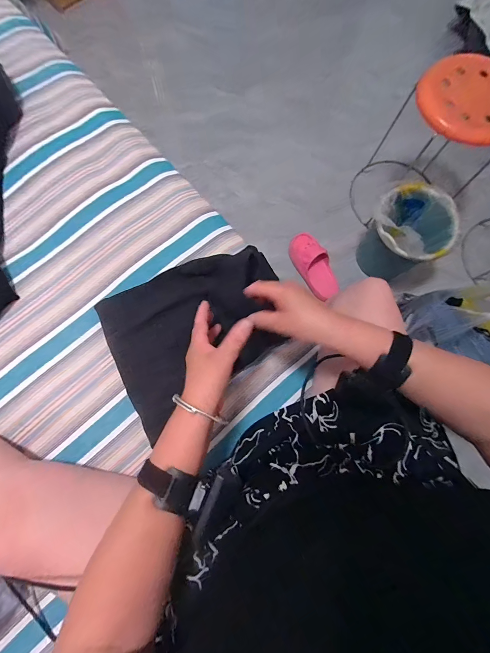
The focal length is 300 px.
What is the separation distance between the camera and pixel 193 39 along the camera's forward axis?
161.1 centimetres

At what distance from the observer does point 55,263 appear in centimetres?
56.4

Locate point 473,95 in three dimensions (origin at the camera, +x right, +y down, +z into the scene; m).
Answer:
(0.676, -0.681, 0.882)

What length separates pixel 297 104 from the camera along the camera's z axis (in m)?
1.211

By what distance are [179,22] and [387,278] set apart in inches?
70.53

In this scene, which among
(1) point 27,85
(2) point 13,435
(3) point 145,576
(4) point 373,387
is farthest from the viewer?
(1) point 27,85

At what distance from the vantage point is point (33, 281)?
548 millimetres

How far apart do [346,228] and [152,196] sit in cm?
80.3

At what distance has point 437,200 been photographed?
36.68 inches

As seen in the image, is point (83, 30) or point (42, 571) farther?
point (83, 30)

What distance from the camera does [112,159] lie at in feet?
2.006

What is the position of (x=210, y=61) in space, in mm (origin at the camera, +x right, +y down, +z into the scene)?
(-180, -1402, 1580)

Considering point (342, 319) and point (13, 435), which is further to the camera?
point (13, 435)

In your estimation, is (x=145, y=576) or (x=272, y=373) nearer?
(x=145, y=576)

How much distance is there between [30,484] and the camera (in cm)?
40.6

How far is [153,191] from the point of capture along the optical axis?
23.86 inches

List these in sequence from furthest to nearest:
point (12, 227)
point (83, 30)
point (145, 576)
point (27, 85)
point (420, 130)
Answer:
point (83, 30) > point (420, 130) > point (27, 85) > point (12, 227) > point (145, 576)

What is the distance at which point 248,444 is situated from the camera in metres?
0.457

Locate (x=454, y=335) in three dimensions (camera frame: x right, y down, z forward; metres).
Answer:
(0.546, 0.024, 0.779)

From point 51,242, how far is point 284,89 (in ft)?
3.887

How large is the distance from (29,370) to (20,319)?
0.306 ft

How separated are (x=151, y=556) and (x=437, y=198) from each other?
1.124 metres

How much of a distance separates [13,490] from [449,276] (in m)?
1.318
